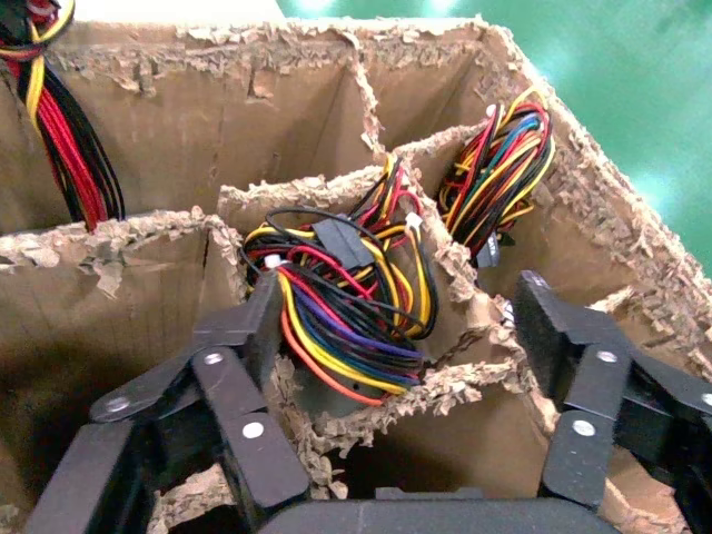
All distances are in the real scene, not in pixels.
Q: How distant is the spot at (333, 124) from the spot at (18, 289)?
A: Roughly 17.2 centimeters.
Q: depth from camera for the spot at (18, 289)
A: Roughly 16.5 centimeters.
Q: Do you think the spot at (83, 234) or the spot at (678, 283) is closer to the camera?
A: The spot at (83, 234).
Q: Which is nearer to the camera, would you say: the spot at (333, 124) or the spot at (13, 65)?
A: The spot at (13, 65).
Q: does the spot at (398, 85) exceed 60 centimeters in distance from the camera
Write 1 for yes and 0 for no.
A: 0
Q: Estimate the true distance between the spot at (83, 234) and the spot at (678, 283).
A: Roughly 25.4 centimeters.
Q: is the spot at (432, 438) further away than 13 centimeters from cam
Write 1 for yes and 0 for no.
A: 1
